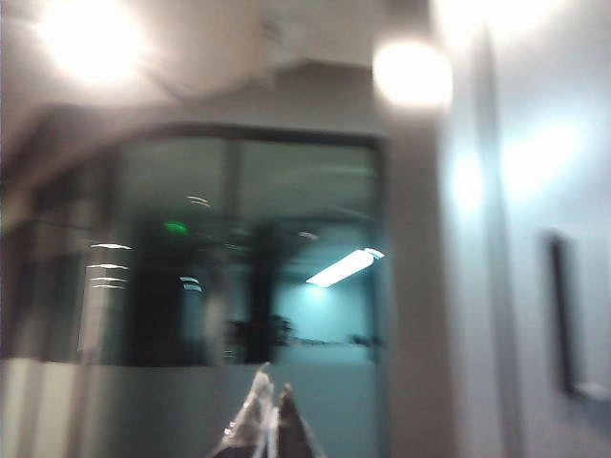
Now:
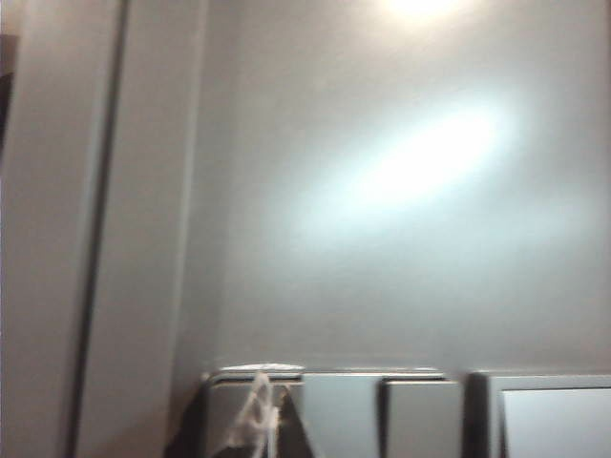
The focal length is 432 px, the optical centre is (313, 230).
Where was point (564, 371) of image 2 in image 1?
out of view
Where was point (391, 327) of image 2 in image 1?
out of view
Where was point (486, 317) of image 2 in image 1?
out of view
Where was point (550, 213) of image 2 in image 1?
out of view
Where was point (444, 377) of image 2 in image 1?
out of view
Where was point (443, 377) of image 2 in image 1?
out of view
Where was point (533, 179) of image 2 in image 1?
out of view
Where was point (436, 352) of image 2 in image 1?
out of view
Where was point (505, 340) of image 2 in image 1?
out of view
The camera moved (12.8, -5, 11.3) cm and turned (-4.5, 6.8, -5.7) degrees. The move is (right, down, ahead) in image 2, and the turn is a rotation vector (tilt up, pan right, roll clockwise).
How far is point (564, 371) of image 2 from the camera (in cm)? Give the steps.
In image 1: out of view, so can't triangulate
Depth ≈ 19.1 cm
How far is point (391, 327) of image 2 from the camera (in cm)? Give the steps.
In image 1: out of view, so can't triangulate
Depth ≈ 17.2 cm
